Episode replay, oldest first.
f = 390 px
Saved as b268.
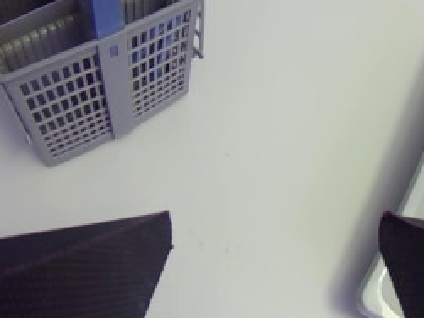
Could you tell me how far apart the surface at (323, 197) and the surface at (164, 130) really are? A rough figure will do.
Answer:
15 centimeters
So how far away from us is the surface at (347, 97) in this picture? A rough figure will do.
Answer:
37 centimeters
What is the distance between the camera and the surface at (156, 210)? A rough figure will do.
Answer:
30 centimeters
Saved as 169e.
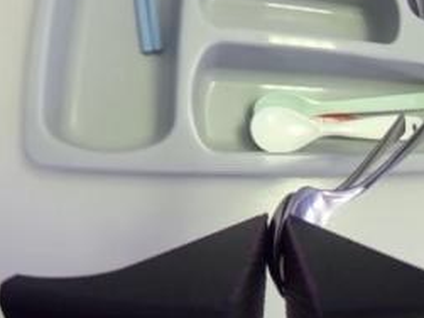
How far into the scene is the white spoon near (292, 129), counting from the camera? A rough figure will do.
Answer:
23 centimeters
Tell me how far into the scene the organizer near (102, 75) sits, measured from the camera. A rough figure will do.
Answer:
23 centimeters
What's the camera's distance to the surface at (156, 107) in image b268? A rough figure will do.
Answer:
32 centimeters
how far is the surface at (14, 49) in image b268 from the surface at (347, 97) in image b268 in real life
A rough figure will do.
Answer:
31 centimeters
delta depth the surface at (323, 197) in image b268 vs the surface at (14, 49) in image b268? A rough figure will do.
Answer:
7 centimeters
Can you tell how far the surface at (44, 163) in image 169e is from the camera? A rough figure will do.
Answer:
19 centimeters
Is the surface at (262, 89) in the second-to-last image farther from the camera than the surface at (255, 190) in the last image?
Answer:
yes
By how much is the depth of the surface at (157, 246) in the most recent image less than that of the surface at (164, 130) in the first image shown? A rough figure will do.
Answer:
11 centimeters
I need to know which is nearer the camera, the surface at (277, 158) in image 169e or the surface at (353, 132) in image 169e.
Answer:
the surface at (277, 158) in image 169e
